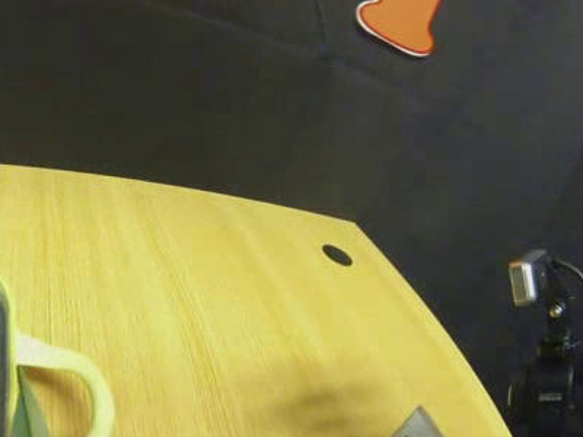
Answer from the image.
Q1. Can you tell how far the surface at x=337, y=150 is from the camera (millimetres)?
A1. Maybe 784 millimetres.

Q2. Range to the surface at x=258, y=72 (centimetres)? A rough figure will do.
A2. That's 64 centimetres.

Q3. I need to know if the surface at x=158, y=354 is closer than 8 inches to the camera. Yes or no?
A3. no

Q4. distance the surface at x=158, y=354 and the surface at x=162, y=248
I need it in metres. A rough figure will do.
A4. Best guess: 0.19 metres.

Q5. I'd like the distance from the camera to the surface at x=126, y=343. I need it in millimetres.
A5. Maybe 382 millimetres.

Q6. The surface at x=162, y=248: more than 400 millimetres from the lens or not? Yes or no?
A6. yes

